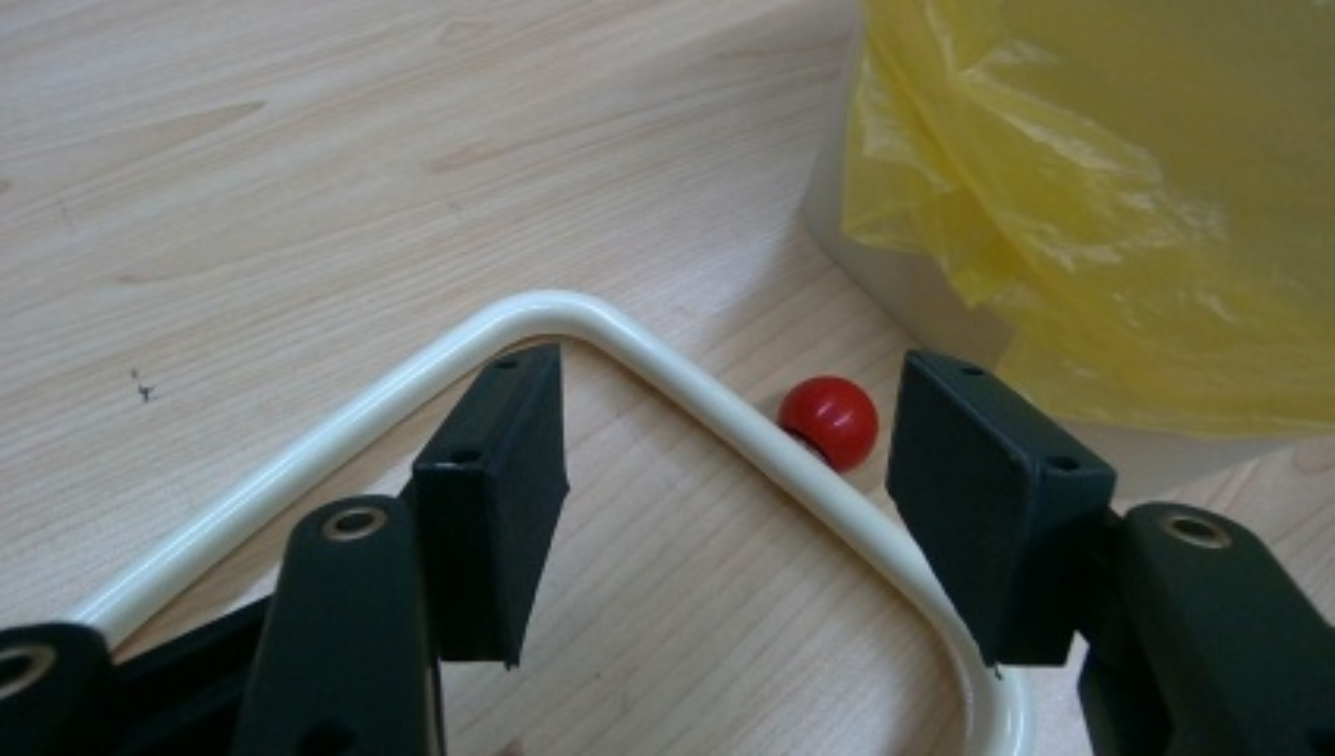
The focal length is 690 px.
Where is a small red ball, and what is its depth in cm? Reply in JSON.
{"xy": [829, 420], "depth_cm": 16.4}
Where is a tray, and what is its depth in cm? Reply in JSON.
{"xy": [552, 313], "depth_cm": 17.7}
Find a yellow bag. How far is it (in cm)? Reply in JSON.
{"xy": [1103, 190], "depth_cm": 12.3}
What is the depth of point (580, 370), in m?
0.187
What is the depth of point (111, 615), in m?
0.141
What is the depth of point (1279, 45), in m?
0.102
